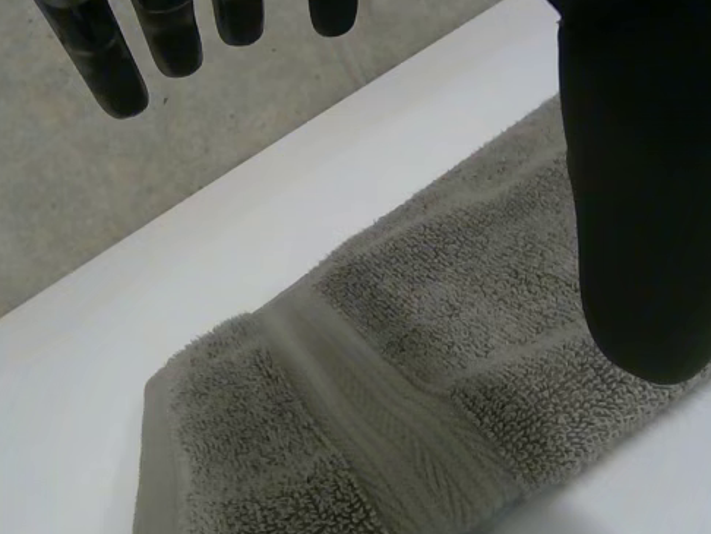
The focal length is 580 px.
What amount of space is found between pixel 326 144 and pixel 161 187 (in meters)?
0.195

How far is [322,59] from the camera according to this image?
65.8 centimetres

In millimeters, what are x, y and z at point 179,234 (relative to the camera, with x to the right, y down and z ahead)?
(-174, -32, 565)

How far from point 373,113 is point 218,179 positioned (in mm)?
190

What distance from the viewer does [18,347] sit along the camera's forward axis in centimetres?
51.0

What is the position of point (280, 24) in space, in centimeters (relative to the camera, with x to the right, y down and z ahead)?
(-8.3, -26.9, 62.7)

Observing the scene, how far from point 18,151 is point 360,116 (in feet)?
1.130

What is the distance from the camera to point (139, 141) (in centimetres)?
60.5

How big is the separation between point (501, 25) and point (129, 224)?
1.529 ft

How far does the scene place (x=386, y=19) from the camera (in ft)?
2.212

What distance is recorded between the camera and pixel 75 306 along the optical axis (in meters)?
0.531

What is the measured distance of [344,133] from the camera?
0.579 metres

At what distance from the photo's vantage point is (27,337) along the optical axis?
0.522m

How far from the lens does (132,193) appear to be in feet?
2.030

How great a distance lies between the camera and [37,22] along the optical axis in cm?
53.5

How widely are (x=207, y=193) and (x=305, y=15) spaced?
0.228 metres

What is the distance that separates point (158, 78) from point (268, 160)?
0.459 ft

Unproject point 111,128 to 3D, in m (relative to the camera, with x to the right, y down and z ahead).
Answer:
(-0.253, -0.145, 0.591)
